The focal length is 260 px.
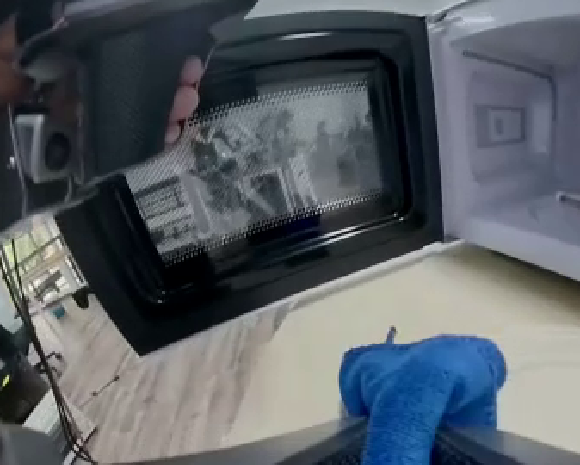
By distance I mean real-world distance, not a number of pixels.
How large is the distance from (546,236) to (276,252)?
9.75 inches

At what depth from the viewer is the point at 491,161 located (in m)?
0.265

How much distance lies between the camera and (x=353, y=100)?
9.03 inches

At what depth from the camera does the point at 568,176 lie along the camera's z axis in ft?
0.879

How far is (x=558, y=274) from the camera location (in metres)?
0.155

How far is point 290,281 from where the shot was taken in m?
0.251

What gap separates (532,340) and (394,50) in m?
0.270

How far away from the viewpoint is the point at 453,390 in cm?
6.8

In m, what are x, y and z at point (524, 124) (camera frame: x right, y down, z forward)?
(0.315, -0.182, 0.274)

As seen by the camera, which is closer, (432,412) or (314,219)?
(432,412)

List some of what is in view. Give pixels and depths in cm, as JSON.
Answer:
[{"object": "blue cloth", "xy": [420, 383], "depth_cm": 7.1}]

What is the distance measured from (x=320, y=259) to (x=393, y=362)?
163 millimetres

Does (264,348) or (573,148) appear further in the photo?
(573,148)

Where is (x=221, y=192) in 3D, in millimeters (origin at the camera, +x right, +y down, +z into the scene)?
(-59, -35, 240)

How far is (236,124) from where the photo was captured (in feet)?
0.746

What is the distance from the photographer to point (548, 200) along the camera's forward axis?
0.233 m

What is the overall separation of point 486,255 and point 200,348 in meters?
0.313
